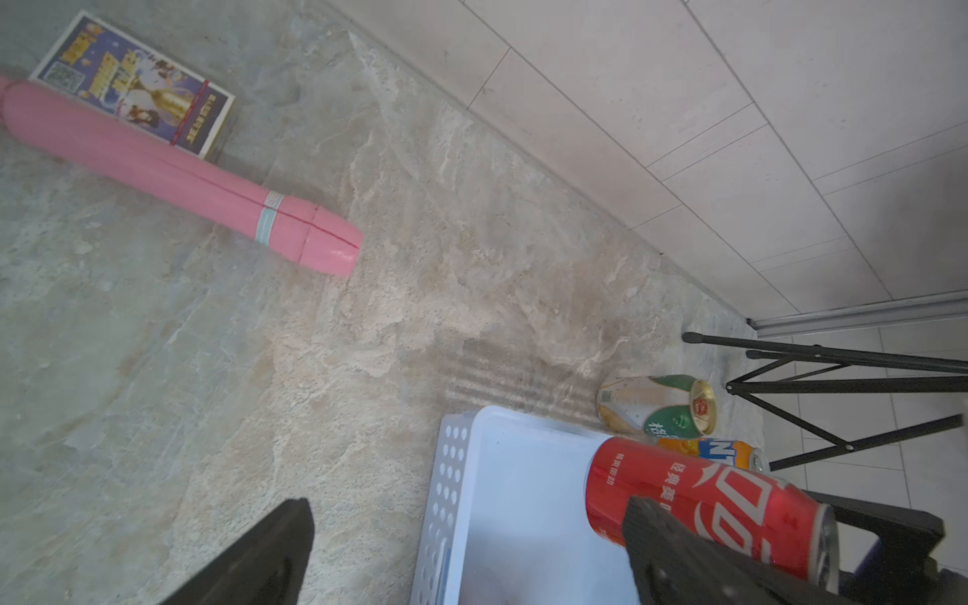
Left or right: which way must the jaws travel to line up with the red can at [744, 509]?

right

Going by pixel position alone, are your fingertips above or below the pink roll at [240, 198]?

below

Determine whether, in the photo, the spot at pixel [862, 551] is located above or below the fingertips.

below

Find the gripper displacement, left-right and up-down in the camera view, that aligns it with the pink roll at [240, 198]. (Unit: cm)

15.4 cm to the left and 5.3 cm up

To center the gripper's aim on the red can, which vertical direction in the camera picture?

down

